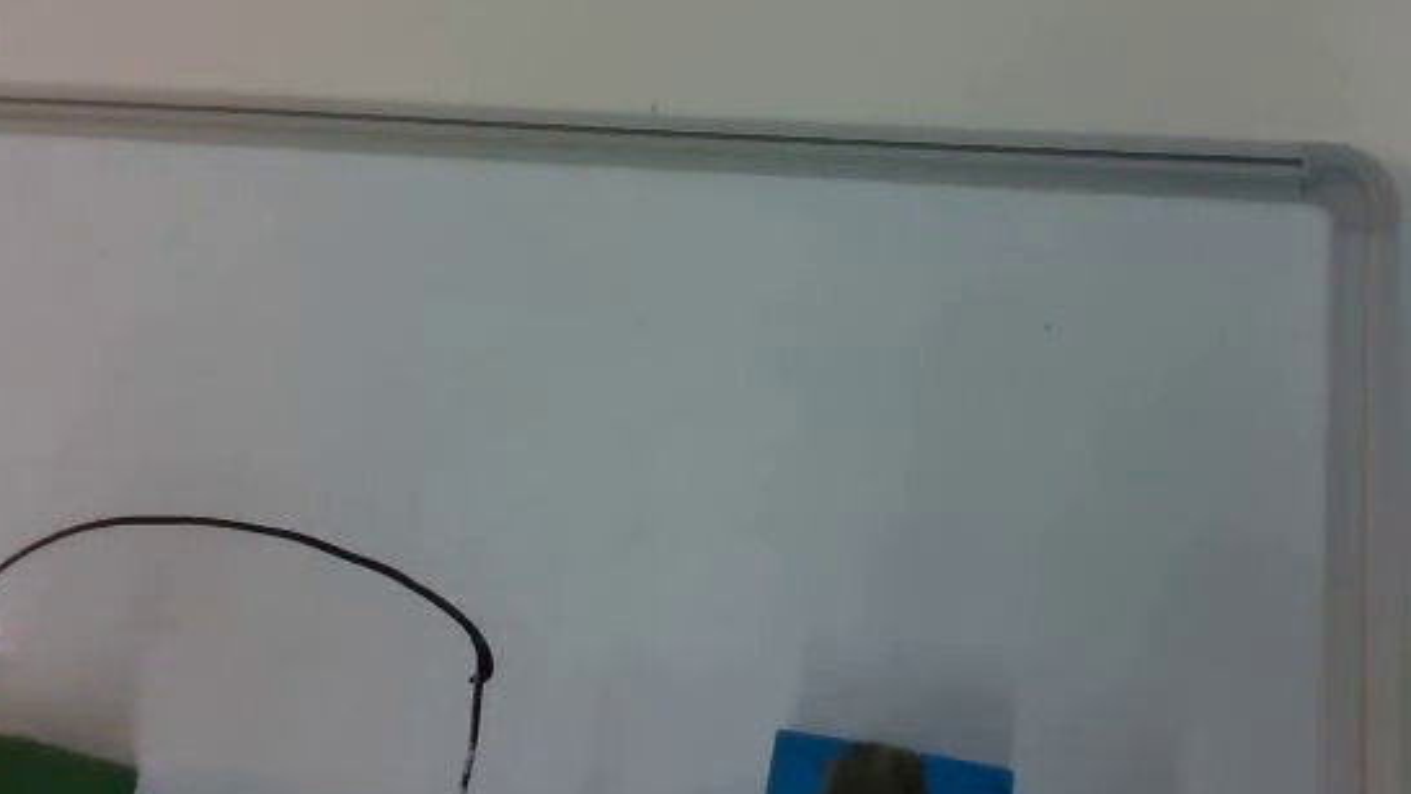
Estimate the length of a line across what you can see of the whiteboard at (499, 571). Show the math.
True span ≈ 33.4 cm
Edges: (21, 571), (1324, 571)
Span in pixels = 1324 - 21 = 1303 px
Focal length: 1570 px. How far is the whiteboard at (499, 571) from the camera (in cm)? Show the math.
Distance = focal length × true span / span in pixels = 1570 × 33.4 / 1303 = 40.2 cm
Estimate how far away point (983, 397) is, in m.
0.41
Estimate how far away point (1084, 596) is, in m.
0.39
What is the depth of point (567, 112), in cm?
45.5
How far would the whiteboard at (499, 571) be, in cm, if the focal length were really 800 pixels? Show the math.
Distance = focal length × true span / span in pixels = 800 × 33.4 / 1303 = 20.5 cm
